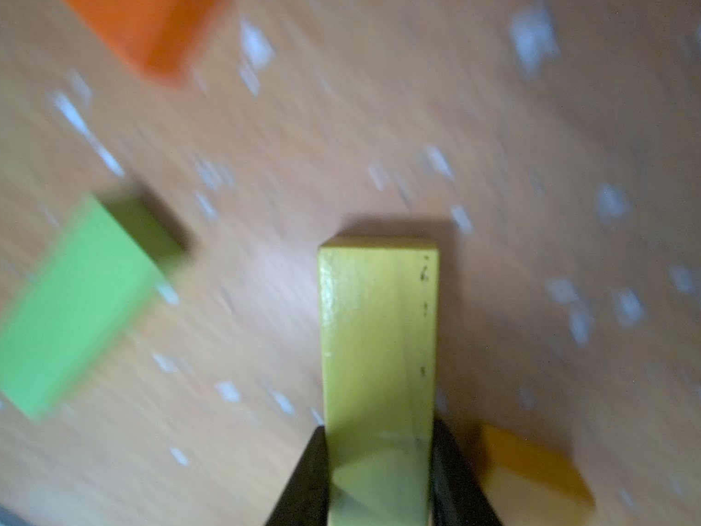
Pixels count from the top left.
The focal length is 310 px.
What distance separates point 87,111 from the camera?
=> 92 mm
which one closer to camera, point 74,315 or point 669,205?
=> Point 669,205
Find the distance between point 313,353 and the camera.
=> 95 mm
Need depth of point 572,296 from the camera.
=> 77 mm
Point 320,63 to point 313,353, how far?
=> 74 mm
Taking 100 mm as the threshold, is point 386,195 beyond it from the camera? Return a boolean.
=> False
From where this photo was taken, how far away is point 320,63?
=> 77 mm
